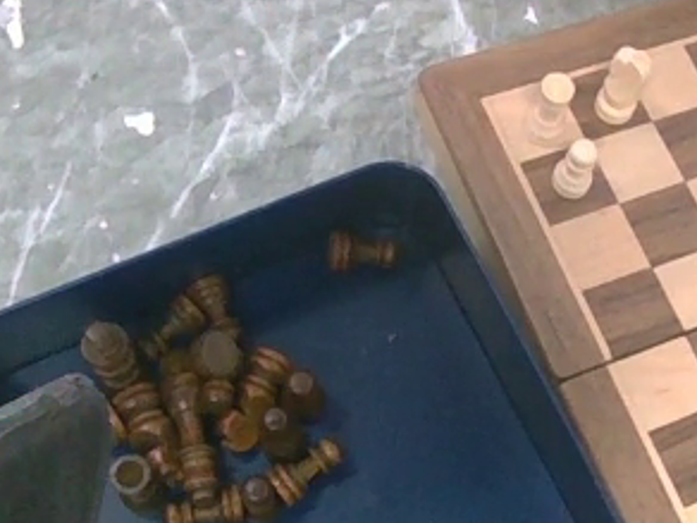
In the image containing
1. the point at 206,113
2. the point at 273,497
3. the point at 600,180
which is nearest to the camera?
the point at 273,497

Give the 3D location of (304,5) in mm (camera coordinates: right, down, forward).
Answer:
(-18, -115, 471)

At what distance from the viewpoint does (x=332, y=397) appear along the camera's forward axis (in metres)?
0.40

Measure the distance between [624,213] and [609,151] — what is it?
29 mm

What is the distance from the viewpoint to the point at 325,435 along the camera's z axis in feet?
1.28

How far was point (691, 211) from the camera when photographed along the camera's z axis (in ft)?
1.33

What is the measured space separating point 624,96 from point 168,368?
20.6cm

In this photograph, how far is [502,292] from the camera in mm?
403

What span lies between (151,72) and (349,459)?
0.621 ft

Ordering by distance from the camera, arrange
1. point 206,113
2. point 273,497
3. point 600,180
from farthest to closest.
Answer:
point 206,113 > point 600,180 > point 273,497

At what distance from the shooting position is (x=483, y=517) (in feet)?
1.24

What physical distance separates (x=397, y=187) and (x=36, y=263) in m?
0.15

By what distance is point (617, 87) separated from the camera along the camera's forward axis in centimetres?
40.3

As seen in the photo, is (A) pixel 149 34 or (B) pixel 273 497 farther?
(A) pixel 149 34

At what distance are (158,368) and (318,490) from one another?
0.245 ft

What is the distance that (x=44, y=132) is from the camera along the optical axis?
0.44 meters

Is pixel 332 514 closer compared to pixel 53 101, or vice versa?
pixel 332 514

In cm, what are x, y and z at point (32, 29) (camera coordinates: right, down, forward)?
(-13.5, -10.0, 46.2)

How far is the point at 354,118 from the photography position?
17.67 inches

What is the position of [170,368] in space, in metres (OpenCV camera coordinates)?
(-0.064, 0.040, 0.389)

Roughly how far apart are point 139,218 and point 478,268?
14.5 centimetres

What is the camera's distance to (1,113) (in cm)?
44.6

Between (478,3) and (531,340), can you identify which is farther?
(478,3)
